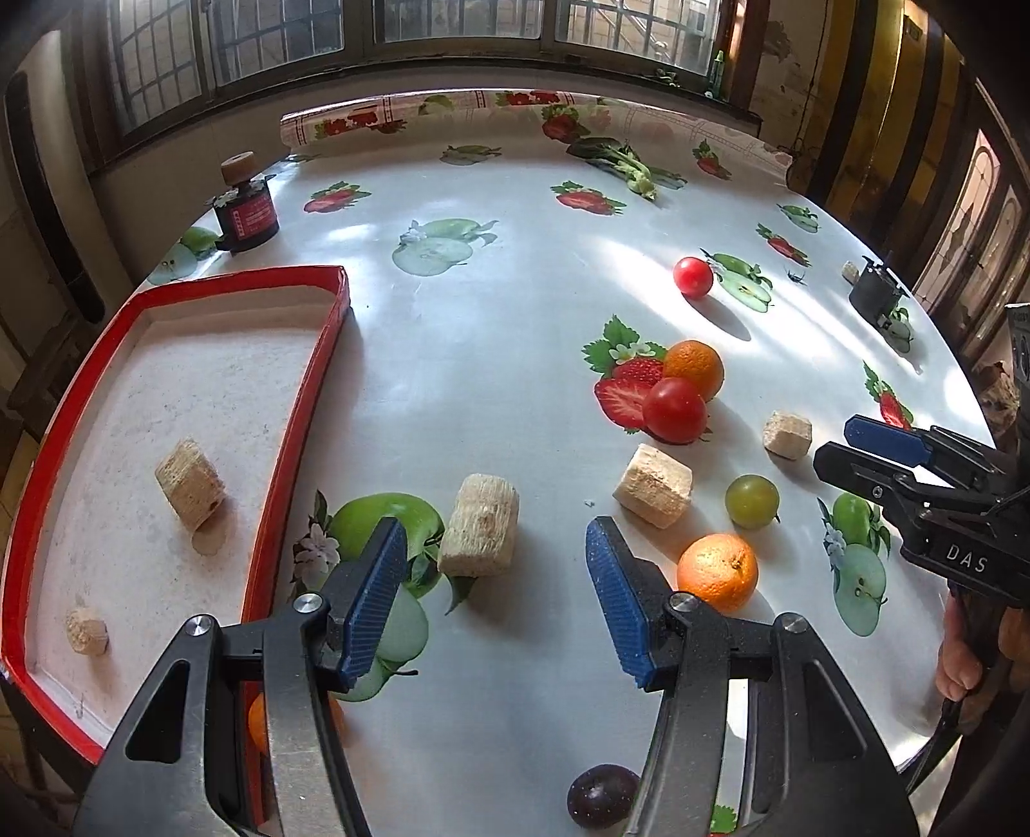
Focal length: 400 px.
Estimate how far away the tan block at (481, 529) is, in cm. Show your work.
Actual span ≈ 2.5 cm
Opposite edges: (448, 523), (516, 536)
Apparent span = sqrt((516 - 448)^2 + (536 - 523)^2) = 69 px
Distance from the camera = focal length * actual span / apparent span = 400 * 2.5 / 69 = 14.5 cm
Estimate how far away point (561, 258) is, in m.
0.283
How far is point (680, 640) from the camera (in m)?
0.067
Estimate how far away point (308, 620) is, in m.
0.068
